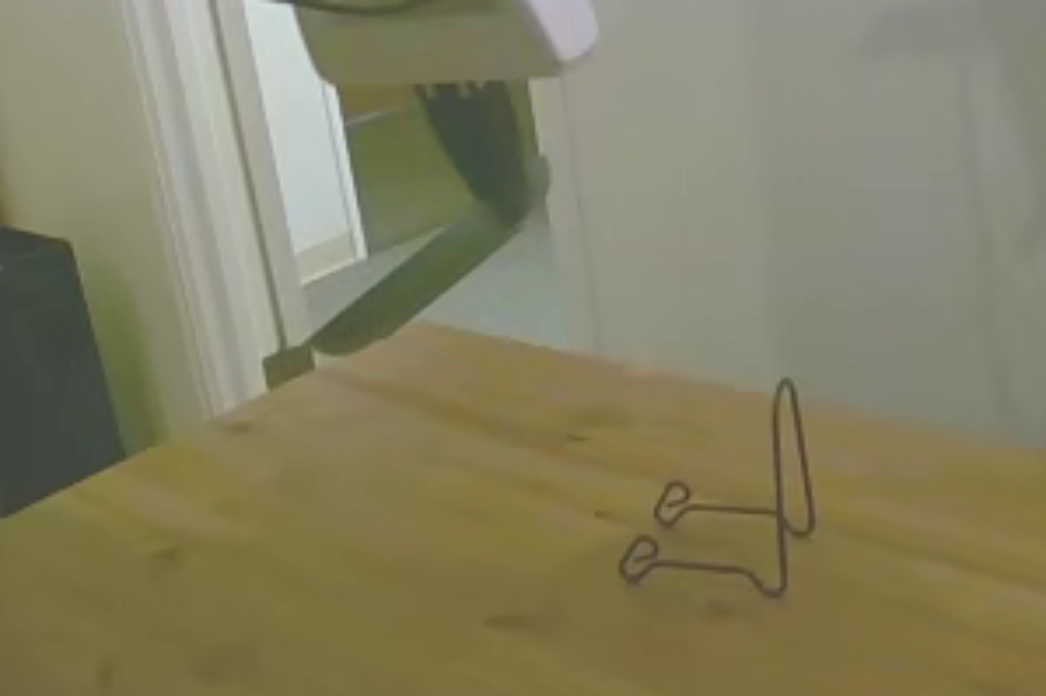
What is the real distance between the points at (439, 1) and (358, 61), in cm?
9.1
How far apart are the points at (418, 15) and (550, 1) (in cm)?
9.7
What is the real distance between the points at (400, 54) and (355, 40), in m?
0.036
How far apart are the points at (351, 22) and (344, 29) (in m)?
0.010
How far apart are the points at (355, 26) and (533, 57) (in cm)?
13.3
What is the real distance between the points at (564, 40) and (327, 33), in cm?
18.4
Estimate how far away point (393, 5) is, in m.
0.770
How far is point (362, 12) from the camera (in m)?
0.787
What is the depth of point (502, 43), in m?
0.730
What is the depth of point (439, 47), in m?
0.762
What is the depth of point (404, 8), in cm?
76.4
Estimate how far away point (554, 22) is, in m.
0.700
